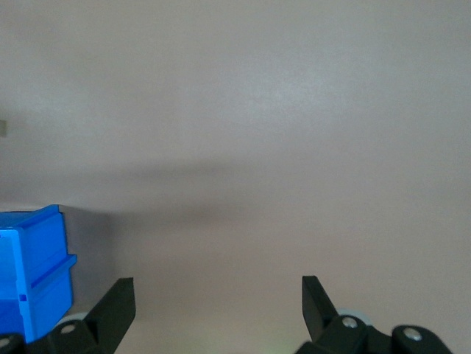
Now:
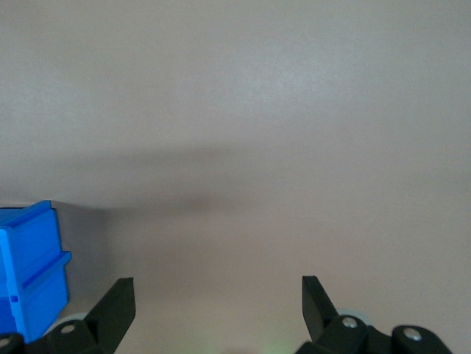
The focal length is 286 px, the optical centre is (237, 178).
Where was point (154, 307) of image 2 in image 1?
[157, 311]
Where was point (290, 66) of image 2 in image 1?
[288, 77]
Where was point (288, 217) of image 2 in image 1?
[287, 222]
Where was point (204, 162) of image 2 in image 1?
[207, 168]
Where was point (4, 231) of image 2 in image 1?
[16, 232]
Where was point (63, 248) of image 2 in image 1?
[69, 252]
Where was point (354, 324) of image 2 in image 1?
on the gripper
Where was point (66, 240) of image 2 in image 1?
[72, 244]
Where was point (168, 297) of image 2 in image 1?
[171, 300]
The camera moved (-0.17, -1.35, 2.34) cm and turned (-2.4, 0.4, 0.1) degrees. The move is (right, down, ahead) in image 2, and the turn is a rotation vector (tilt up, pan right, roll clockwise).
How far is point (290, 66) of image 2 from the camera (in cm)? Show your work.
Same point in image 1: (288, 77)
Lens distortion: small
With the camera's turn undone = (288, 77) rotated by (2.4, -0.4, -0.1) degrees = (287, 63)
Shift in x = 287 - 290 = -3 px, too small to triangulate
Depth ≈ 52.0 cm
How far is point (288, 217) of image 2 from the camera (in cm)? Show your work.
Same point in image 1: (287, 222)
Lens distortion: small
With the camera's turn undone = (287, 222) rotated by (2.4, -0.4, -0.1) degrees = (285, 210)
Shift in y = 210 - 217 = -7 px, too small to triangulate
Depth ≈ 58.6 cm
